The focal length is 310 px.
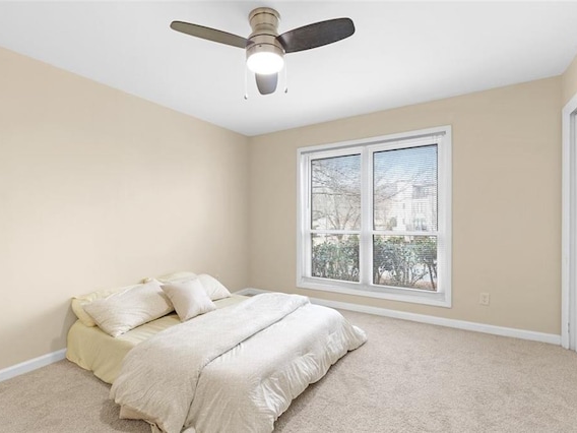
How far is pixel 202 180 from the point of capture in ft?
14.0

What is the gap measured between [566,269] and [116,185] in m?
4.45

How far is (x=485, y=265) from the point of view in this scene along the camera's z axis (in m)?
3.35

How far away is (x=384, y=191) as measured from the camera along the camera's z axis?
4055 millimetres

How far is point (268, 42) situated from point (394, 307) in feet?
10.7

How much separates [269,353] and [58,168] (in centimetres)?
246

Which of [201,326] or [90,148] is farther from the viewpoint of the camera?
[90,148]

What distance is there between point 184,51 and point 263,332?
2.31m

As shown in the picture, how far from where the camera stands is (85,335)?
2.63 m

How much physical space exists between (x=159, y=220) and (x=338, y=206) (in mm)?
2348

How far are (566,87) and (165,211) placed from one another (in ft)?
14.1

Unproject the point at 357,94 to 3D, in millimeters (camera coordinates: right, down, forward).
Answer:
(745, -1330, 3409)

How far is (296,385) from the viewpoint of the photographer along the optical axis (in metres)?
2.06

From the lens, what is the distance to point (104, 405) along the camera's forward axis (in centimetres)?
211

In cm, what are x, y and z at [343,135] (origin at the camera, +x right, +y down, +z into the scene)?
(75, -109, 423)

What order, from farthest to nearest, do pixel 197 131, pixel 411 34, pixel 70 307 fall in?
pixel 197 131 → pixel 70 307 → pixel 411 34

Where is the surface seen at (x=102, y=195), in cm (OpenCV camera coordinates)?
(-186, -21, 312)

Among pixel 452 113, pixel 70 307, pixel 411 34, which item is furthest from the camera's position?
pixel 452 113

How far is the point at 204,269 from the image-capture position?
428 cm

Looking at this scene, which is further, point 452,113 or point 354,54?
point 452,113

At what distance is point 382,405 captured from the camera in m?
2.10

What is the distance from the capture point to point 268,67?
2080 millimetres

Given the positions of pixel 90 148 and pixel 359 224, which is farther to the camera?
pixel 359 224
